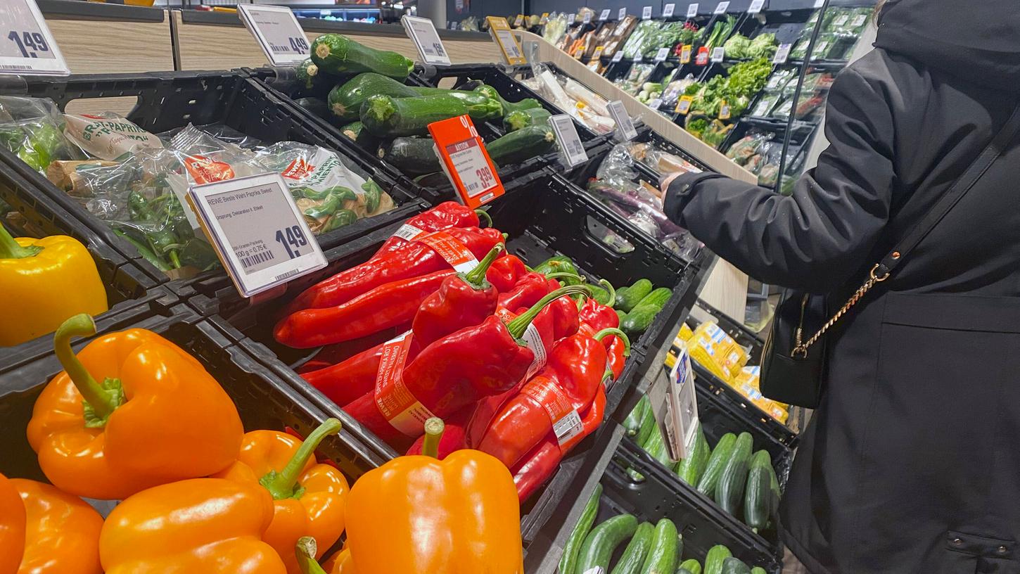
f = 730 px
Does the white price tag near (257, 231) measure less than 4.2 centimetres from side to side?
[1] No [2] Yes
[1]
